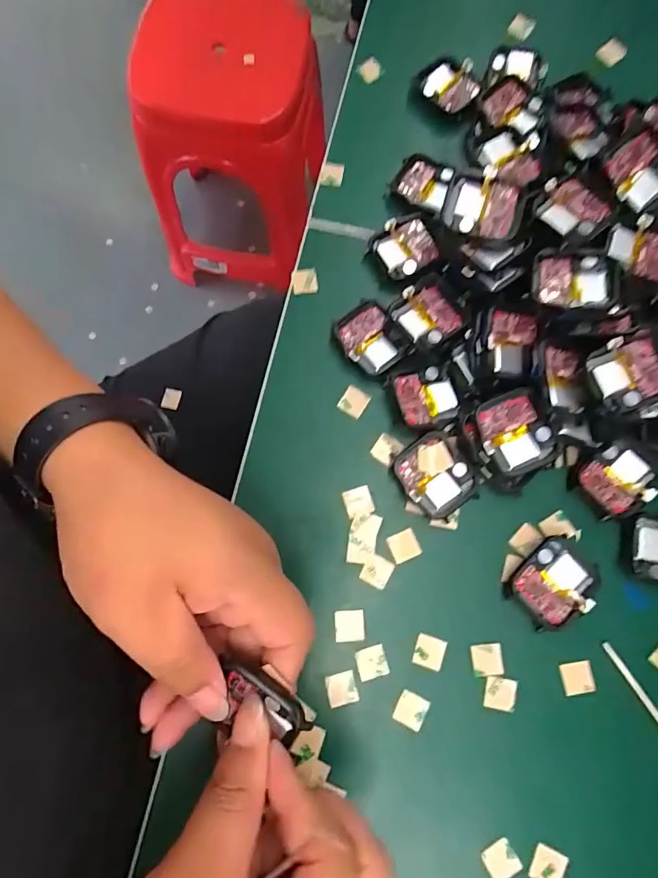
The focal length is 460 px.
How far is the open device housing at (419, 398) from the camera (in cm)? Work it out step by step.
Edge pixels: (409, 368), (426, 430)
Real span ~ 3.8 cm
Span in pixels = sqrt((426 - 409)**2 + (430 - 368)**2) = 64 px
Distance from the camera = focal length * real span / span in pixels = 460 * 3.8 / 64 = 27.3 cm
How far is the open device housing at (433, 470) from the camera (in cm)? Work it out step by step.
Edge pixels: (415, 441), (458, 509)
Real span ~ 4.6 cm
Span in pixels = sqrt((458 - 415)**2 + (509 - 441)**2) = 80 px
Distance from the camera = focal length * real span / span in pixels = 460 * 4.6 / 80 = 26.4 cm
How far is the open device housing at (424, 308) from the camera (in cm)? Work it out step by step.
Edge pixels: (408, 287), (446, 342)
Real span ~ 4.0 cm
Span in pixels = sqrt((446 - 408)**2 + (342 - 287)**2) = 67 px
Distance from the camera = focal length * real span / span in pixels = 460 * 4.0 / 67 = 27.5 cm
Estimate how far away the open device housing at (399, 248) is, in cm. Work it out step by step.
Edge pixels: (376, 264), (429, 231)
Real span ~ 3.9 cm
Span in pixels = sqrt((429 - 376)**2 + (264 - 231)**2) = 62 px
Distance from the camera = focal length * real span / span in pixels = 460 * 3.9 / 62 = 28.9 cm
